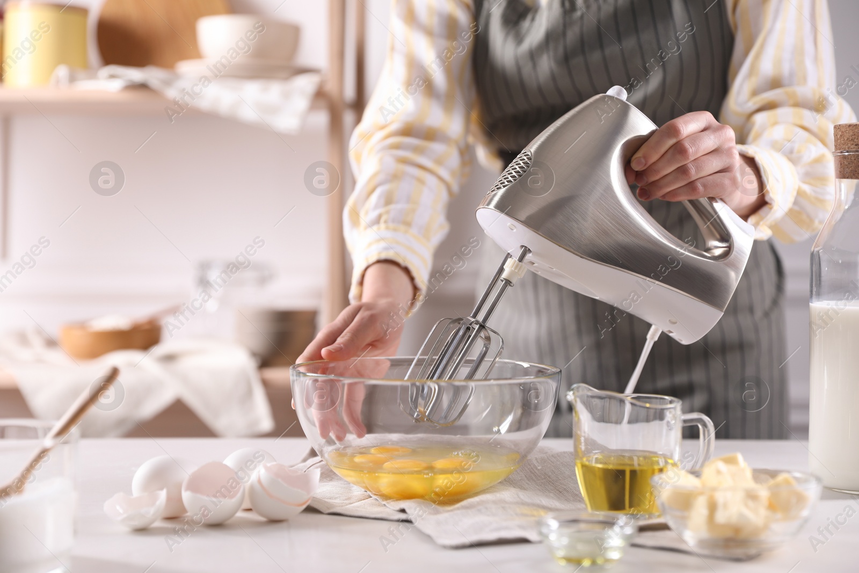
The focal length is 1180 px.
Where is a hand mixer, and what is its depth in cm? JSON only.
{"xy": [586, 248], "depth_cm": 88.0}
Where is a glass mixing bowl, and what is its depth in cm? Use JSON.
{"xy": [422, 423], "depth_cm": 89.0}
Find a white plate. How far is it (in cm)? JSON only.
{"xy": [239, 69], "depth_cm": 191.1}
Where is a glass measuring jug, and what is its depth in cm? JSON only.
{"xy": [631, 446], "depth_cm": 87.4}
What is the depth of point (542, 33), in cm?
135.1
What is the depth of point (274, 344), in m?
1.924
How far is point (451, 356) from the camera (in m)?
0.944
